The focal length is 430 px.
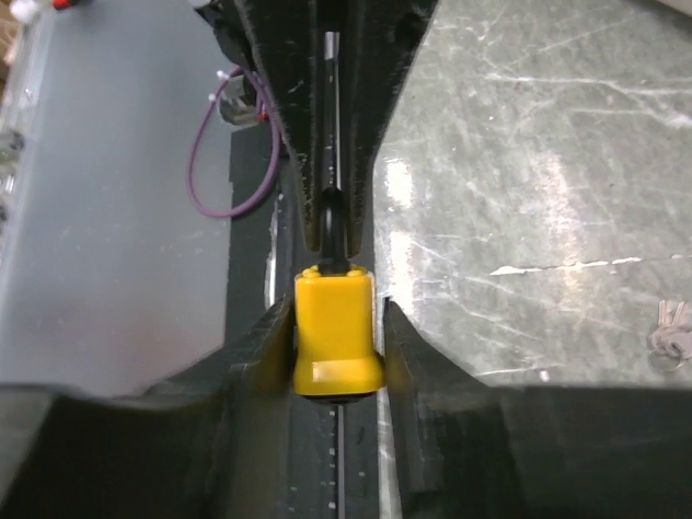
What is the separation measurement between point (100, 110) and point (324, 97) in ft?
2.057

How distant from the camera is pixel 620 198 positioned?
1.117 ft

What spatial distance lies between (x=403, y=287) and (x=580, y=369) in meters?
0.153

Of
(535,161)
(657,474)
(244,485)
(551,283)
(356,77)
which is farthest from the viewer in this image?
(535,161)

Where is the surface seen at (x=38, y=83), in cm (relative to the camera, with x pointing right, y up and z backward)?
(-48.8, 27.9, -68.5)

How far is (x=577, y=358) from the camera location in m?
0.321

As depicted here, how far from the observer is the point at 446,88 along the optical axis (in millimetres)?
425

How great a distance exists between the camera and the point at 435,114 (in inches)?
16.61

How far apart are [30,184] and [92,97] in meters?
0.153

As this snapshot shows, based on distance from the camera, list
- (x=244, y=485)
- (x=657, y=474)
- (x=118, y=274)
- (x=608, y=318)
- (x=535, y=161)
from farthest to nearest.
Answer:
(x=118, y=274), (x=535, y=161), (x=608, y=318), (x=244, y=485), (x=657, y=474)

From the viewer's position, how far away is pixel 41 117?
0.657 metres

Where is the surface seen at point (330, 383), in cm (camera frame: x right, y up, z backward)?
(-0.4, -3.4, -12.0)

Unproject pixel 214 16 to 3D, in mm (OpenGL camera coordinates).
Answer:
(-114, 210, -370)

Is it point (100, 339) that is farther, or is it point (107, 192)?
point (107, 192)

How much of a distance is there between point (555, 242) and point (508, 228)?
3.9cm

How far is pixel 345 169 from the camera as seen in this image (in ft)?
0.415

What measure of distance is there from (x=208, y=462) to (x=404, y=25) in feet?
0.315

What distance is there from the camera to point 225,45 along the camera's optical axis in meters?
0.400

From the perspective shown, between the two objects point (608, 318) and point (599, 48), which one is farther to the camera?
point (599, 48)

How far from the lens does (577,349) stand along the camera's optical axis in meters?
0.323

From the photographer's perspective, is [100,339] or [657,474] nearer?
[657,474]

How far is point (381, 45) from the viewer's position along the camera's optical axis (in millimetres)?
100
